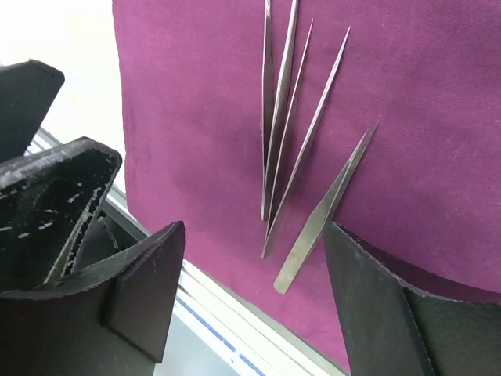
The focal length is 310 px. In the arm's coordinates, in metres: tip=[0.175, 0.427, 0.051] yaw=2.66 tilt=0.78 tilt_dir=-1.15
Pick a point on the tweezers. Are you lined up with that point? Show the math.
Tweezers: pixel (322, 213)
Where the gripper would land if lowered vertically: (295, 202)
Offset right in the picture: about 0.017 m
Offset up in the picture: about -0.001 m
Picture right, in the arm's axes = (cos(yaw), sin(yaw)) = (cos(2.66), sin(2.66)) = (-0.886, 0.463)
Picture up, in the arm's axes = (-sin(yaw), cos(yaw)) = (-0.463, -0.886)
Move = offset right * picture right + offset up * picture up = 0.017 * (-0.886, 0.463) + (-0.001) * (-0.463, -0.886) = (-0.015, 0.009) m
Goal = tip + move = (0.175, 0.427) + (-0.015, 0.009) = (0.160, 0.436) m
Distance to move = sqrt((-0.015)^2 + 0.009^2) = 0.017 m
Lined up (within 0.02 m)? 0.017 < 0.02, so yes
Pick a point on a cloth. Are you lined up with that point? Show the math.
Cloth: pixel (419, 70)
Where the gripper would land if lowered vertically: (295, 202)
Offset right in the picture: about 0.052 m
Offset up in the picture: about 0.073 m
Picture right, in the arm's axes = (cos(yaw), sin(yaw)) = (cos(2.66), sin(2.66)) = (-0.886, 0.463)
Picture up, in the arm's axes = (-sin(yaw), cos(yaw)) = (-0.463, -0.886)
Move = offset right * picture right + offset up * picture up = 0.052 * (-0.886, 0.463) + 0.073 * (-0.463, -0.886) = (-0.080, -0.041) m
Goal = tip + move = (0.175, 0.427) + (-0.080, -0.041) = (0.095, 0.386) m
Distance to move = sqrt((-0.080)^2 + (-0.041)^2) = 0.090 m
Lined up (within 0.02 m)? 0.090 >= 0.02, so no
